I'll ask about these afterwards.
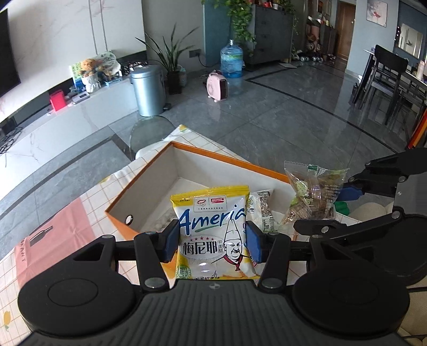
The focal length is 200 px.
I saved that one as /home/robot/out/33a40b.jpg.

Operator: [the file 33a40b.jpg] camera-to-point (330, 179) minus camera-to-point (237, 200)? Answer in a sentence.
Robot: Depth-wise, point (330, 179) exceeds point (237, 200) by 2.3 cm.
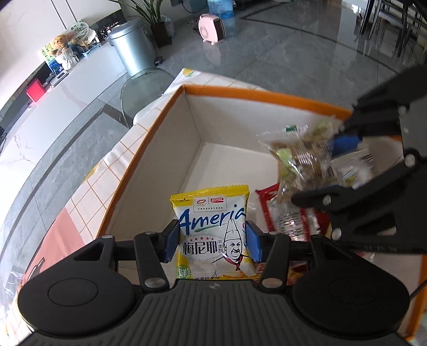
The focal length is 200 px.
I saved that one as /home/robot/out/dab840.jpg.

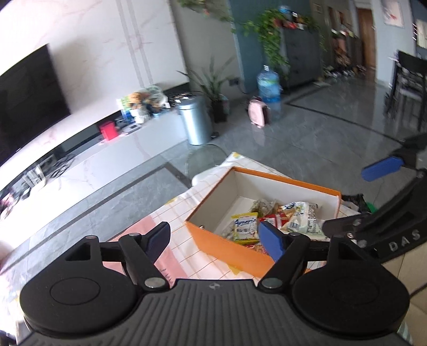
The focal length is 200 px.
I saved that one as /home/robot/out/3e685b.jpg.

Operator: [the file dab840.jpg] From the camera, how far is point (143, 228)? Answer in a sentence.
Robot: The range from the camera to point (143, 228) is 20.5 cm.
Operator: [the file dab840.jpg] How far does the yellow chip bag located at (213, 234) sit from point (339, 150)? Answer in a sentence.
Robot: The yellow chip bag located at (213, 234) lies at a distance from point (339, 150) of about 12.8 cm.
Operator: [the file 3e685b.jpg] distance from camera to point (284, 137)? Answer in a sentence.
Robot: The range from the camera to point (284, 137) is 159.3 cm.
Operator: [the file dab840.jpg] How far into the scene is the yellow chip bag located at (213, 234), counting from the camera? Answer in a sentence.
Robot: The yellow chip bag located at (213, 234) sits 13.8 cm from the camera.
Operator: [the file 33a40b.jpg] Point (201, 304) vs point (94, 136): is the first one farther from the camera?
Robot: Nope
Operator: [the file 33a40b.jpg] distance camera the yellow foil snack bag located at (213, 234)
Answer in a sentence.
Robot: In camera coordinates, the yellow foil snack bag located at (213, 234) has a depth of 13.8 cm.
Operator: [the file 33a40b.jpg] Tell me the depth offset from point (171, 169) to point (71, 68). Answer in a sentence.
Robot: Taking point (171, 169) as the reference, point (71, 68) is farther away by 68.0 cm.
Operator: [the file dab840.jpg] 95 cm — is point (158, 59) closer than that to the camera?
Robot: Nope
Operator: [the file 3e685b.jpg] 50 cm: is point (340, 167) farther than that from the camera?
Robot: Yep
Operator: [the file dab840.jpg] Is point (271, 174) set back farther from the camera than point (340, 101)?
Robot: Nope
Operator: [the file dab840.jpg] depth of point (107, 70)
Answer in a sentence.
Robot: The range from the camera to point (107, 70) is 114.3 cm.
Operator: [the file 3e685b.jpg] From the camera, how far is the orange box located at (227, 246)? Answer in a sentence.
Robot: The range from the camera to the orange box located at (227, 246) is 36.2 cm.
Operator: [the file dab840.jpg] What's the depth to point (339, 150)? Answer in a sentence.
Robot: In camera coordinates, point (339, 150) has a depth of 14.7 cm.
